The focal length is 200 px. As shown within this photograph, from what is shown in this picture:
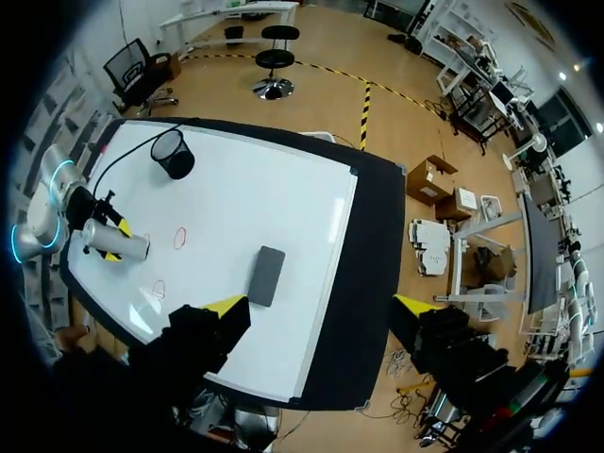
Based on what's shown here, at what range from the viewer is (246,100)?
4.633ft

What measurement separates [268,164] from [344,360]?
1.578ft

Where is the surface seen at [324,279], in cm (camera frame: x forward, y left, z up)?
(40.1, -1.8, -11.0)

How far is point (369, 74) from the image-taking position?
181.0 centimetres

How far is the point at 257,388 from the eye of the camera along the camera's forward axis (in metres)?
0.314

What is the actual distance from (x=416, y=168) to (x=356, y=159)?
42.68 inches

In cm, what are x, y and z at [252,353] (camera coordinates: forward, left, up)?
(33.7, 13.1, -26.3)

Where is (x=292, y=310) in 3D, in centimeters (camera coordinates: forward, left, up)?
(37.5, 4.7, -16.8)

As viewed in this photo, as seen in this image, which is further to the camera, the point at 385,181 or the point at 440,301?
the point at 440,301

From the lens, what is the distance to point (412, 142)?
1.589 m

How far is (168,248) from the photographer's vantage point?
0.357 m

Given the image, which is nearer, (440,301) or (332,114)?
(440,301)

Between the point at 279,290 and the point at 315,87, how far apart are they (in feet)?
6.231

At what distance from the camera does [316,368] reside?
0.350 metres

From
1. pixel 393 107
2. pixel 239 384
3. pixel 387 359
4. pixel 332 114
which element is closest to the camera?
pixel 239 384

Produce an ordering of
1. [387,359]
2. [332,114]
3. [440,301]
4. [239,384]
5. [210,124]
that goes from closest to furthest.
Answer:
[239,384]
[210,124]
[387,359]
[440,301]
[332,114]

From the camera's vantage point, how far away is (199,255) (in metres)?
0.369

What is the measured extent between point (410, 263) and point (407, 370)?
2.736 ft

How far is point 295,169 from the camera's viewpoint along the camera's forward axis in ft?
1.485

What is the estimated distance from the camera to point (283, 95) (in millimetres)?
1480

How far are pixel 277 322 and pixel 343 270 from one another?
0.575ft

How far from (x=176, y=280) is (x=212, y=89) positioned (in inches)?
75.91

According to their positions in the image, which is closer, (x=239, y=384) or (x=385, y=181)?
(x=239, y=384)
